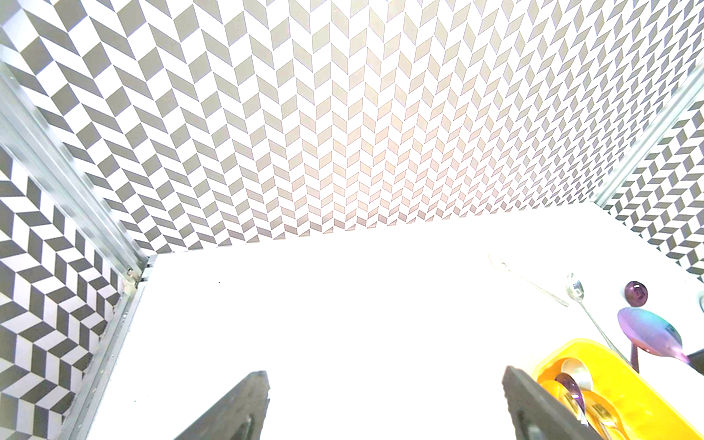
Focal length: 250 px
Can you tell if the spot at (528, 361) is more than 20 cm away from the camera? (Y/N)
Y
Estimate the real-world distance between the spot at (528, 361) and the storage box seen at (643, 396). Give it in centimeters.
about 13.4 cm
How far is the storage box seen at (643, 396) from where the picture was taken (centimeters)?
about 32.8 cm
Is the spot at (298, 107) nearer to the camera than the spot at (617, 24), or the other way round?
the spot at (298, 107)
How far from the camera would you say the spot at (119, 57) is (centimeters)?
about 28.5 cm
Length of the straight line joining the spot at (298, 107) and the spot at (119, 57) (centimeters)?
about 20.3 cm
